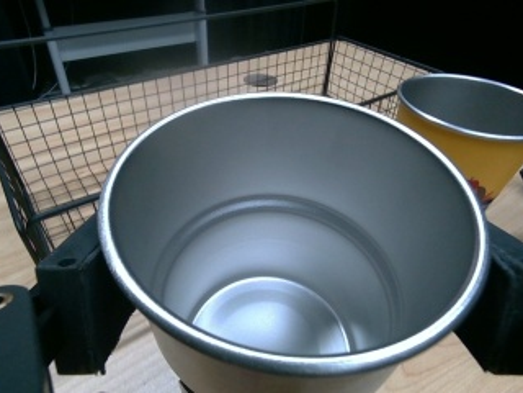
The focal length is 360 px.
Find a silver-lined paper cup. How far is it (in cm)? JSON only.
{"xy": [293, 246], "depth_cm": 11.8}
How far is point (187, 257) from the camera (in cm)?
10.2
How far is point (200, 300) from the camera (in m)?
0.11
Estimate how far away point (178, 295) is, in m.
0.10
